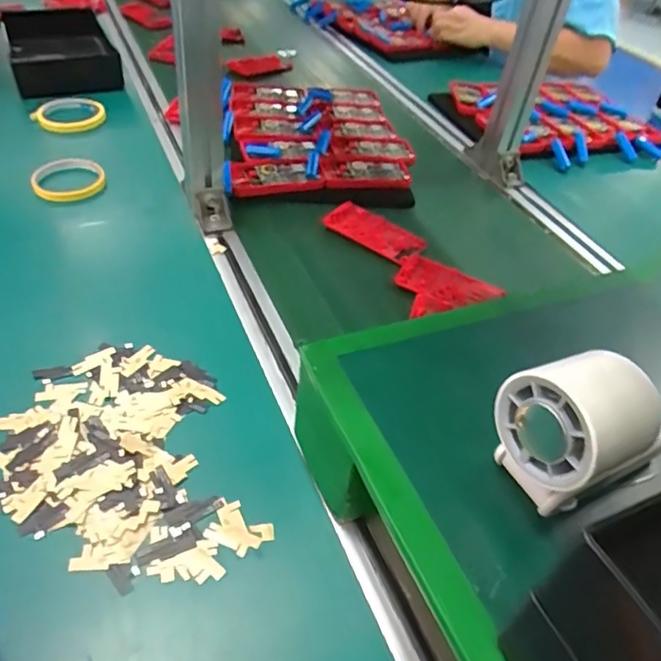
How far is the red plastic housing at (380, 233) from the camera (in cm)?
69.0
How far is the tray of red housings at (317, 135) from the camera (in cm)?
83.4
